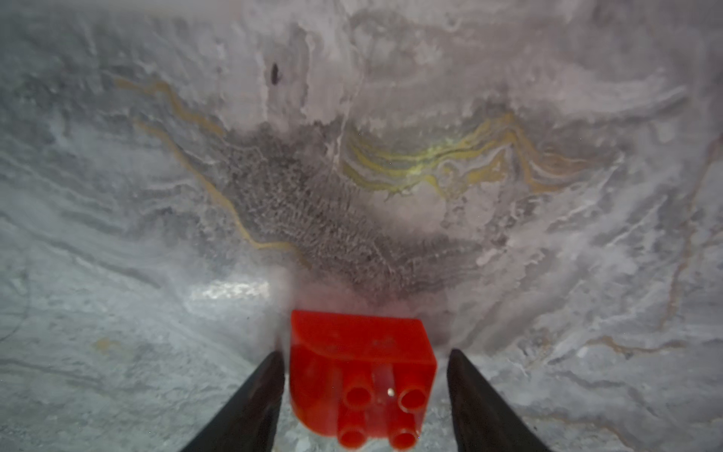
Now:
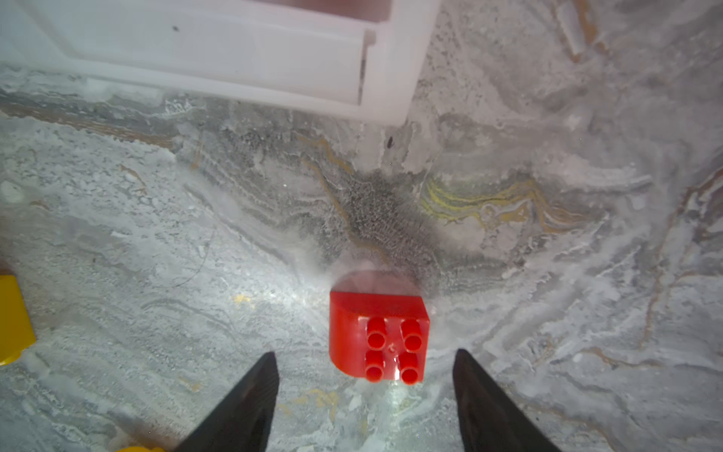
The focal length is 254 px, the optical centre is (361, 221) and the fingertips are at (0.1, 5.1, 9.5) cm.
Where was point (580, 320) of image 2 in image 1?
[585, 306]
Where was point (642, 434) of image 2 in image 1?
[660, 424]
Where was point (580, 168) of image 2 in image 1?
[581, 86]
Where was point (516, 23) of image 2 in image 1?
out of view
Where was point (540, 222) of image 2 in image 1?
[526, 178]
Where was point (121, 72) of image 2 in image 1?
out of view
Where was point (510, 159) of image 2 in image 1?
[474, 83]
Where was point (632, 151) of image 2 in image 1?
[660, 48]
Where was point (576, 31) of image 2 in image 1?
out of view
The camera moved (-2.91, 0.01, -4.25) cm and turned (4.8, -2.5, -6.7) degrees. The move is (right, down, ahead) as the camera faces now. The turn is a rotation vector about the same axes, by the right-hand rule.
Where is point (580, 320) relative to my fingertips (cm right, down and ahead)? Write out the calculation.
Same point in image 1: (585, 306)
Lens distortion: small
Without the rotation = (585, 306) rotated by (-4.8, 2.5, 6.7) degrees = (601, 363)
Disparity in y = 363 - 320 = 43 px
Pixels from centre = 363 - 221 = 142 px
Depth = (focal length × move down - pixels from centre × move ahead) / disparity = (254 × 0.01 - 142 × (-4.25)) / 43 = (2.54 - (-603.5)) / 43 = 606.04 / 43 = 14.1 cm
Right of the camera ≈ 12.2 cm
Down from the camera ≈ 5.1 cm
From the fingertips = (right, down, depth) - fingertips = (12.2, 5.1, 14.1) - (0.1, 5.1, 9.5) = (12.1, 0.0, 4.6) cm
Would the fingertips close on that exact spot? no
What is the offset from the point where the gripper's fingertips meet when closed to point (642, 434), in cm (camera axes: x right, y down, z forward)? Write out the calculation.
Same point in image 1: (660, 424)
Lens distortion: small
Without the rotation = (660, 424) rotated by (-4.8, 2.5, 6.7) degrees = (684, 515)
Disparity in y = 515 - 434 = 81 px
Pixels from centre = 515 - 221 = 294 px
Depth = (focal length × move down - pixels from centre × move ahead) / disparity = (254 × 0.01 - 294 × (-4.25)) / 81 = (2.54 - (-1249.5)) / 81 = 1252.04 / 81 = 15.5 cm
Right of the camera ≈ 17.2 cm
Down from the camera ≈ 12.1 cm
From the fingertips = (right, down, depth) - fingertips = (17.2, 12.1, 15.5) - (0.1, 5.1, 9.5) = (17.1, 7.0, 6.0) cm
Would the fingertips close on that exact spot? no
